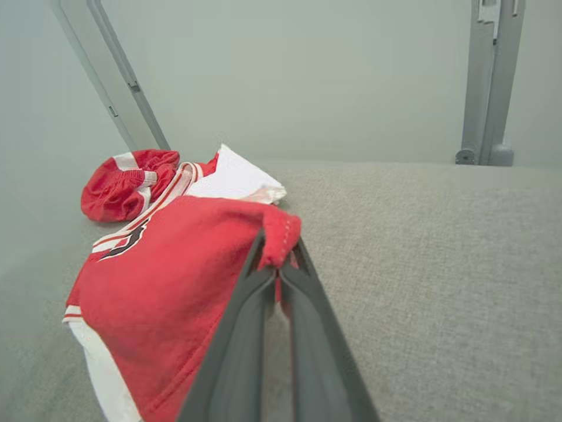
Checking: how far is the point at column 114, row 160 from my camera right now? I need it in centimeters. I'd estimate 57.9 cm.
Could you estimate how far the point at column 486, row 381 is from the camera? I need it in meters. Estimated at 0.157 m.
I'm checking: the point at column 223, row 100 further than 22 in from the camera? yes
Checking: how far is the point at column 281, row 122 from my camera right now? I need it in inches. Around 31.2 in.
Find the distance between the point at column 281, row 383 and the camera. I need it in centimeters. Its depth is about 17.9 cm.
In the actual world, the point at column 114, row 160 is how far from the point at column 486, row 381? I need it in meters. Around 0.651 m.
